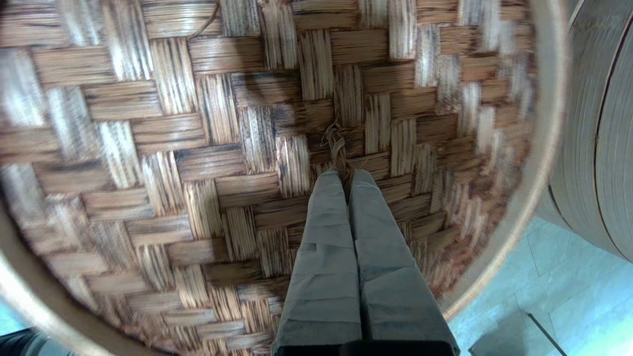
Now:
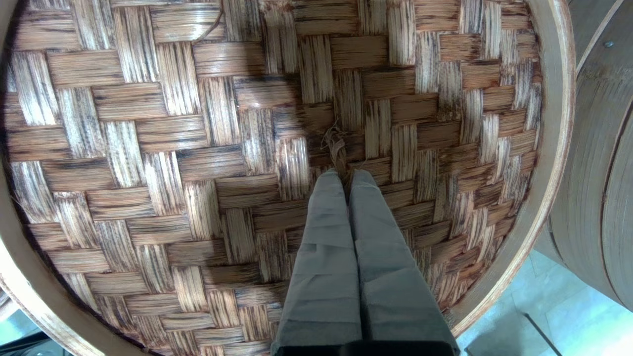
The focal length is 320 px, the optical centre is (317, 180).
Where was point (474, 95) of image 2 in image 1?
[471, 87]
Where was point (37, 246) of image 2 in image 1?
[32, 250]
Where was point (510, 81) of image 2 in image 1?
[506, 73]
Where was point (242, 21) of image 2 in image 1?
[239, 15]
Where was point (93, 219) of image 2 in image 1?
[90, 221]
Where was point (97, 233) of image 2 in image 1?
[95, 235]
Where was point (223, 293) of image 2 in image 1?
[225, 289]
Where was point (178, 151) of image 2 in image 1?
[176, 151]
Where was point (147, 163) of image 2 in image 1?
[144, 164]
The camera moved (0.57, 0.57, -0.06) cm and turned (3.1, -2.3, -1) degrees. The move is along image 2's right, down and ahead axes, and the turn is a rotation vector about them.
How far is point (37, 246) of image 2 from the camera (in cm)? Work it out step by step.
Same point in image 1: (32, 250)
Lens distortion: small
With the camera's turn undone = (32, 250) rotated by (-3.1, 2.3, 1) degrees = (50, 261)
Disparity in y = 261 − 246 = 15 px
Pixels from centre = 261 − 180 = 81 px
Depth = (focal length × move down − pixels from centre × move ahead) / disparity = (320 × 0.57 − 81 × (-0.06)) / 15 = (182.4 − (-4.86)) / 15 = 187.26 / 15 = 12.5 cm
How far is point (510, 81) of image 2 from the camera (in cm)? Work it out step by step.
Same point in image 1: (506, 73)
Lens distortion: small
With the camera's turn undone = (506, 73) rotated by (-3.1, 2.3, 1) degrees = (522, 93)
Disparity in x = 522 − 510 = 12 px
Pixels from centre = 522 − 317 = 205 px
Depth = (focal length × move right − pixels from centre × move ahead) / disparity = (320 × 0.57 − 205 × (-0.06)) / 12 = (182.4 − (-12.3)) / 12 = 194.7 / 12 = 16.2 cm
